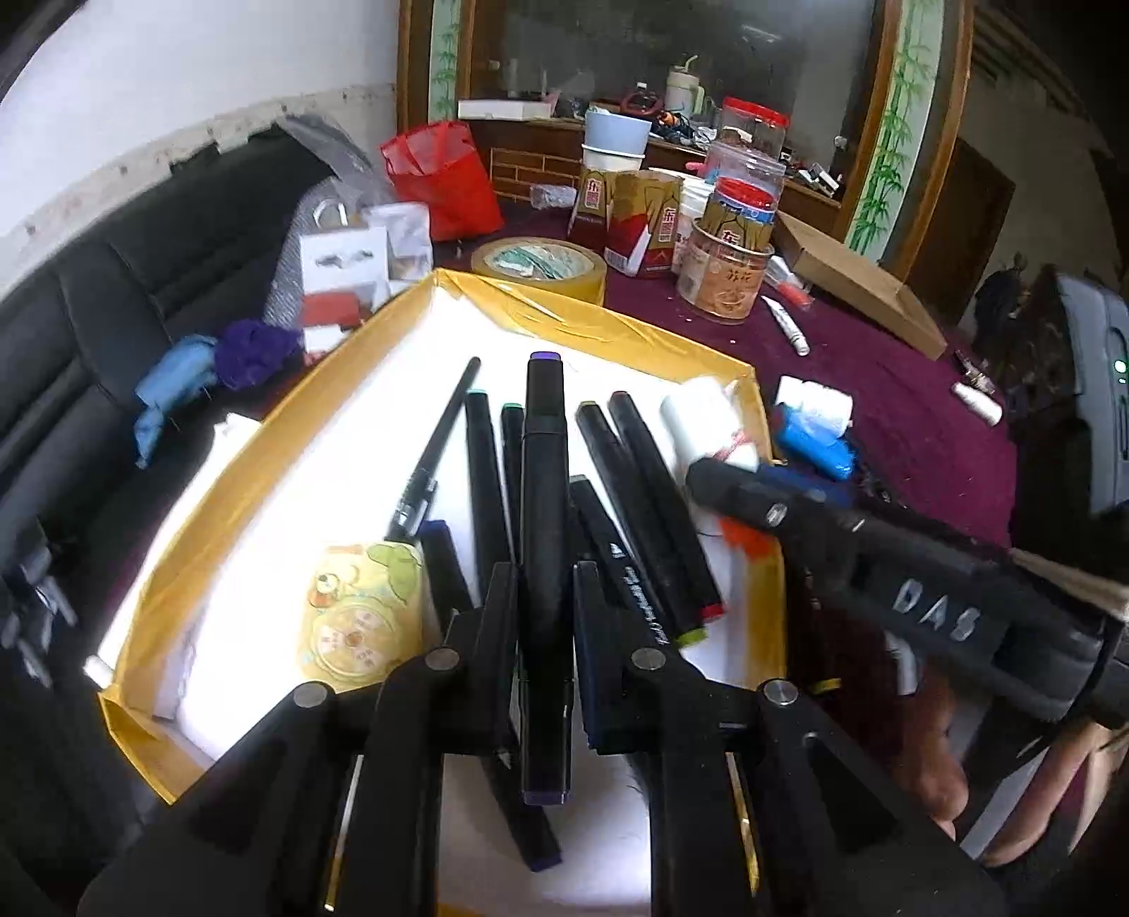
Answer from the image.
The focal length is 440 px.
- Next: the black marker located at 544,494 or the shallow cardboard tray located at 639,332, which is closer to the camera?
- The black marker
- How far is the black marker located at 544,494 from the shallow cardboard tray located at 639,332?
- Approx. 18 cm
